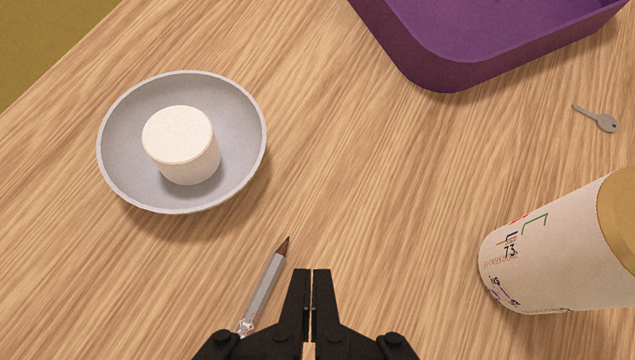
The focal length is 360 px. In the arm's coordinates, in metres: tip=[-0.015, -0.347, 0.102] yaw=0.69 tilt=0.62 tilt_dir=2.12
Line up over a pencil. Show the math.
Pencil: pixel (262, 291)
Where the gripper would land if lowered vertically: (298, 306)
Gap right in the picture ~ -0.026 m
Gap up in the picture ~ 0.010 m
Picture right, in the arm's axes = (cos(yaw), sin(yaw)) = (cos(0.69), sin(0.69)) = (0.771, 0.637)
Picture up, in the arm's axes = (-sin(yaw), cos(yaw)) = (-0.637, 0.771)
Move = gap right * picture right + gap up * picture up = -0.026 * (0.771, 0.637) + 0.010 * (-0.637, 0.771) = (-0.026, -0.009) m
Goal = tip + move = (-0.015, -0.347) + (-0.026, -0.009) = (-0.041, -0.356) m
Length of the move = sqrt((-0.026)**2 + (-0.009)**2) = 0.028 m
Lined up before the move (within 0.02 m)? 0.028 >= 0.02, so no
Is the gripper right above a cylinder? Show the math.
Cylinder: pixel (182, 144)
Where the gripper would land if lowered vertically: (298, 306)
Gap right in the picture ~ -0.085 m
Gap up in the picture ~ 0.101 m
Picture right, in the arm's axes = (cos(yaw), sin(yaw)) = (cos(0.69), sin(0.69)) = (0.771, 0.637)
Picture up, in the arm's axes = (-sin(yaw), cos(yaw)) = (-0.637, 0.771)
Move = gap right * picture right + gap up * picture up = -0.085 * (0.771, 0.637) + 0.101 * (-0.637, 0.771) = (-0.130, 0.024) m
Goal = tip + move = (-0.015, -0.347) + (-0.130, 0.024) = (-0.145, -0.323) m
Length of the move = sqrt((-0.130)**2 + 0.024**2) = 0.132 m
Lined up (within 0.02 m)? 0.132 >= 0.02, so no
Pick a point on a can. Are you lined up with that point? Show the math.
Can: pixel (567, 251)
Where the gripper would land if lowered vertically: (298, 306)
Gap right in the picture ~ 0.136 m
Gap up in the picture ~ 0.023 m
Picture right, in the arm's axes = (cos(yaw), sin(yaw)) = (cos(0.69), sin(0.69)) = (0.771, 0.637)
Picture up, in the arm's axes = (-sin(yaw), cos(yaw)) = (-0.637, 0.771)
Move = gap right * picture right + gap up * picture up = 0.136 * (0.771, 0.637) + 0.023 * (-0.637, 0.771) = (0.090, 0.104) m
Goal = tip + move = (-0.015, -0.347) + (0.090, 0.104) = (0.075, -0.243) m
Length of the move = sqrt(0.090**2 + 0.104**2) = 0.138 m
Lined up (within 0.02 m)? 0.138 >= 0.02, so no
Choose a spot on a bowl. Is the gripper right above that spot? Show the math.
Bowl: pixel (227, 121)
Where the gripper would land if lowered vertically: (298, 306)
Gap right in the picture ~ -0.064 m
Gap up in the picture ~ 0.144 m
Picture right, in the arm's axes = (cos(yaw), sin(yaw)) = (cos(0.69), sin(0.69)) = (0.771, 0.637)
Picture up, in the arm's axes = (-sin(yaw), cos(yaw)) = (-0.637, 0.771)
Move = gap right * picture right + gap up * picture up = -0.064 * (0.771, 0.637) + 0.144 * (-0.637, 0.771) = (-0.141, 0.070) m
Goal = tip + move = (-0.015, -0.347) + (-0.141, 0.070) = (-0.156, -0.277) m
Length of the move = sqrt((-0.141)**2 + 0.070**2) = 0.157 m
Lined up (within 0.02 m)? 0.157 >= 0.02, so no
